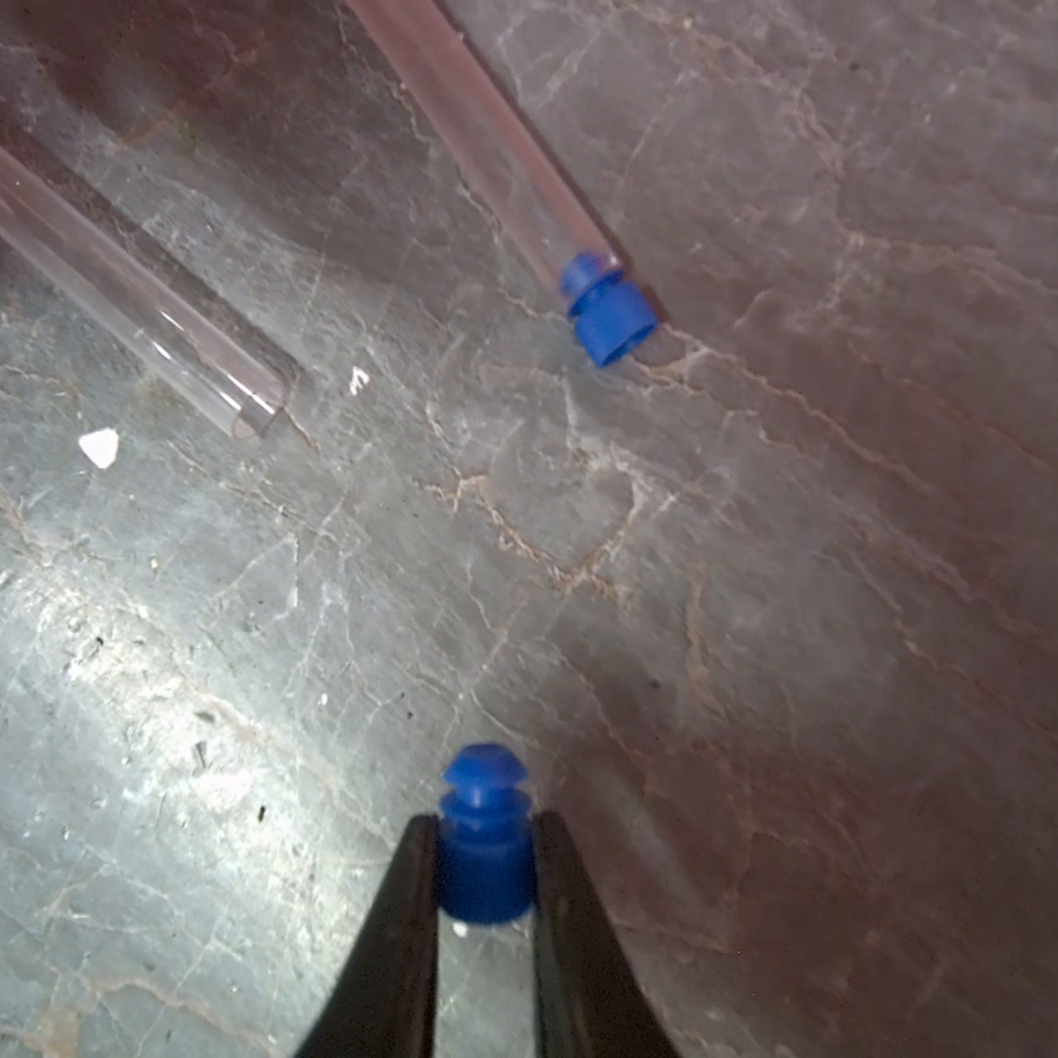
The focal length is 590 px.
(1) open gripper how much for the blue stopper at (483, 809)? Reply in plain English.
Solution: The blue stopper at (483, 809) has a width of 0.6 in.
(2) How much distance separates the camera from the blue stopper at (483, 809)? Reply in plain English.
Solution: From the viewpoint of this photo, the blue stopper at (483, 809) is 3.6 in away.
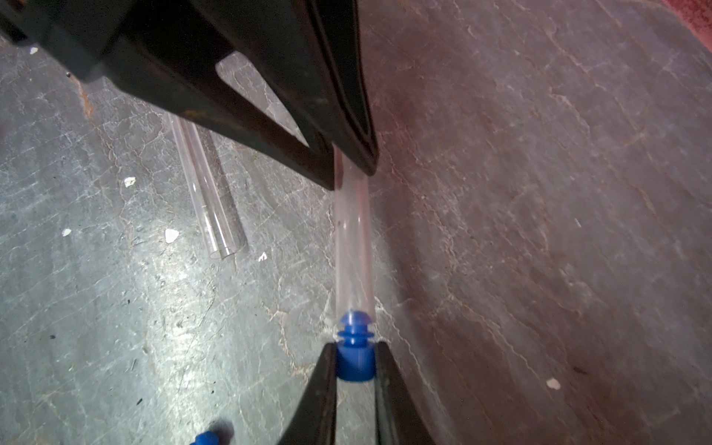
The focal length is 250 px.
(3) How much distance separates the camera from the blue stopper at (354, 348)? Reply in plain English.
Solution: From the viewpoint of this photo, the blue stopper at (354, 348) is 3.5 in away.
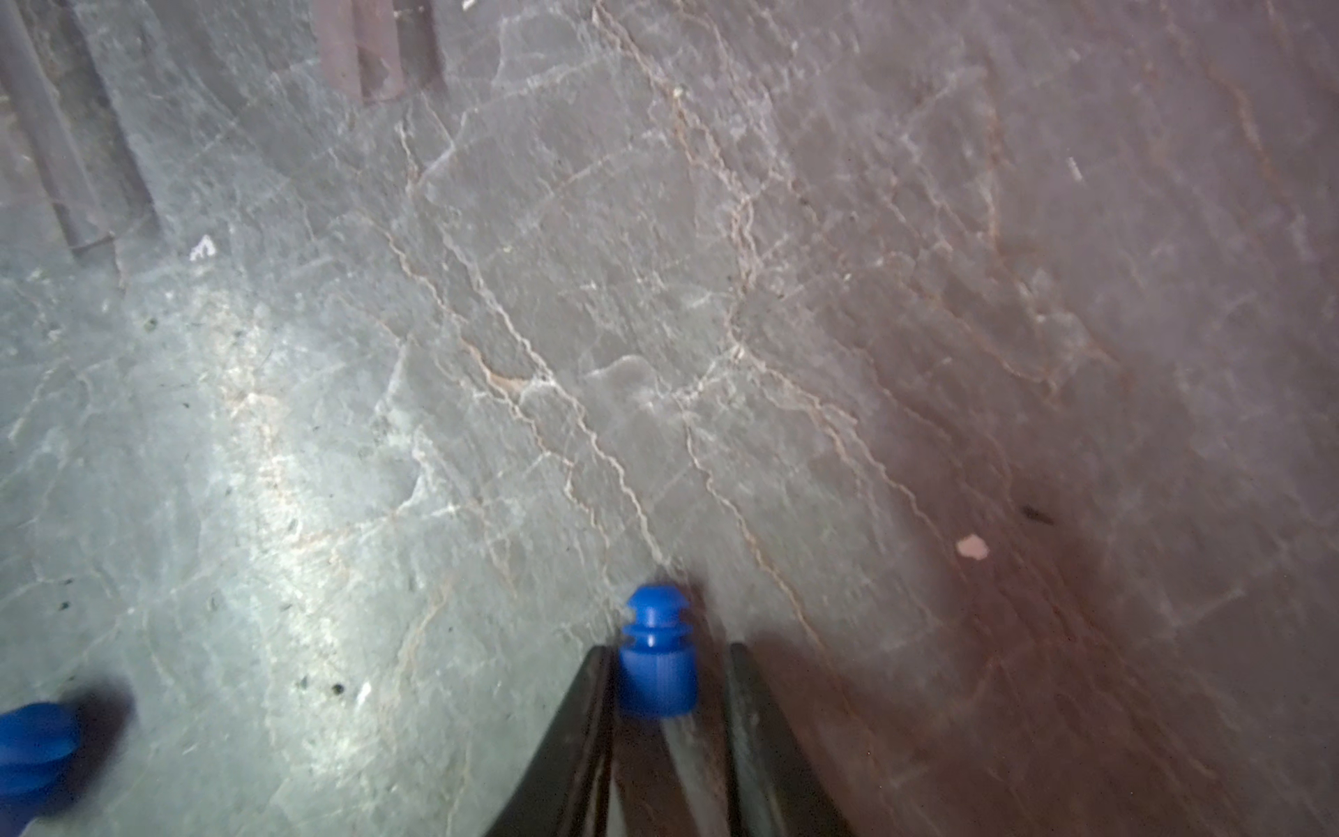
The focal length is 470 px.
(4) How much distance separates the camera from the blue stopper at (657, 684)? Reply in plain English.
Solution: From the viewpoint of this photo, the blue stopper at (657, 684) is 3.6 in away.
